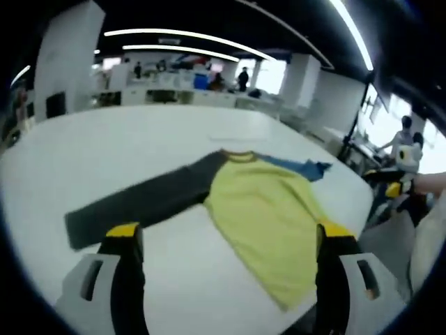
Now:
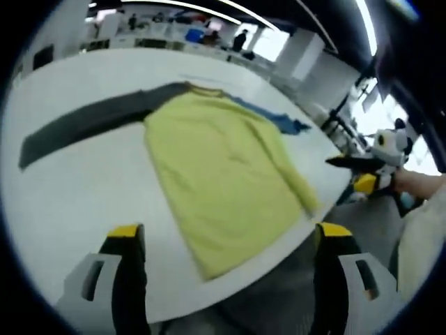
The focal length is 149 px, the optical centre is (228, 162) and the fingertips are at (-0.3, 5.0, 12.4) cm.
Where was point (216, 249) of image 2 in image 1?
[284, 291]
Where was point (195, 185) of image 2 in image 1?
[263, 252]
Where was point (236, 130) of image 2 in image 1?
[277, 194]
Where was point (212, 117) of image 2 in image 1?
[256, 186]
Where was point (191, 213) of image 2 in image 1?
[266, 272]
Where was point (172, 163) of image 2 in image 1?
[243, 239]
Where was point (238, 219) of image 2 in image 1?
[296, 268]
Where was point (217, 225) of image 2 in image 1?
[284, 276]
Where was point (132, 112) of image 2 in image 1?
[191, 195]
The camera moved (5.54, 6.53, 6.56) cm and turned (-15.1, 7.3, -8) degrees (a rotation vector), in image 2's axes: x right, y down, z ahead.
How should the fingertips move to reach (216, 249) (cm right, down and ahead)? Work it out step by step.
Match in image 1: (284, 291)
Lens distortion: too large to triangulate
Estimated depth ~ 14.0 cm
Right of the camera ~ -1.3 cm
Down from the camera ~ 9.3 cm
Offset = (right, down, depth) - fingertips = (-1.3, 9.3, 14.0) - (-0.3, 5.0, 12.4) = (-1.0, 4.3, 1.6) cm
Between the fingers? no
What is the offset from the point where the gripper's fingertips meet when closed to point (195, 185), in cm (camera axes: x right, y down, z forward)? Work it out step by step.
Match in image 1: (263, 252)
Lens distortion: too large to triangulate
Estimated depth ~ 18.5 cm
Right of the camera = (x - centre x) * depth / focal length = (195 - 228) * 18.5 / 149 = -4.1 cm
Down from the camera = (y - centre y) * depth / focal length = (185 - 162) * 18.5 / 149 = 2.9 cm
Offset = (right, down, depth) - fingertips = (-4.1, 2.9, 18.5) - (-0.3, 5.0, 12.4) = (-3.8, -2.1, 6.1) cm
Between the fingers? no
